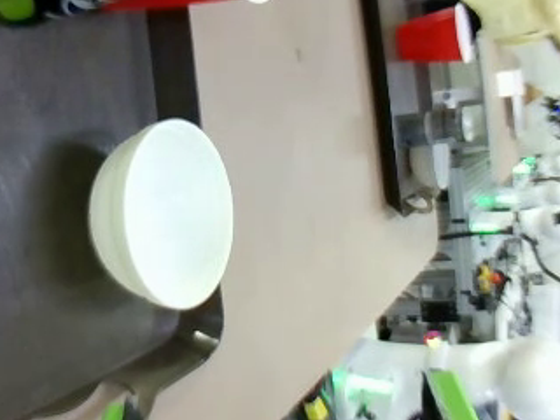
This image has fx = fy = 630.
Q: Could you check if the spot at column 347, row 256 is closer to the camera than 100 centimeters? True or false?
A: true
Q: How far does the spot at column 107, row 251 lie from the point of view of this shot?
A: It's roughly 34.5 centimeters from the lens.
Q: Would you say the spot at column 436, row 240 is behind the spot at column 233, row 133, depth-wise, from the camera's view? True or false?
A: true
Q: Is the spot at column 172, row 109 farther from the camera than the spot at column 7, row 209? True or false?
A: true
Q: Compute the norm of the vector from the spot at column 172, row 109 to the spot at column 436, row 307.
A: Straight line: 277.3 centimeters.
